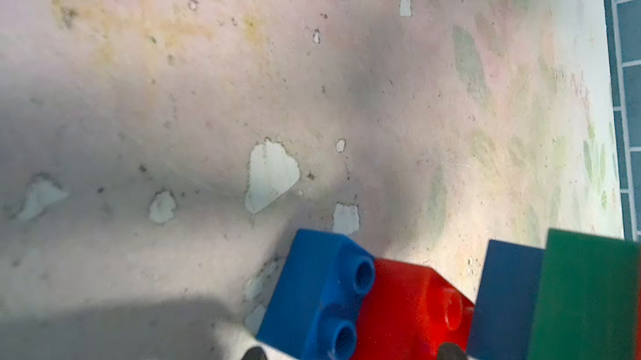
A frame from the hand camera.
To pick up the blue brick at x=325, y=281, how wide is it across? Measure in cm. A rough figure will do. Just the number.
2
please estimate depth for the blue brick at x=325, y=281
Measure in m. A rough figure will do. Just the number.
0.10
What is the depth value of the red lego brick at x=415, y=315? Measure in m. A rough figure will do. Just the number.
0.10
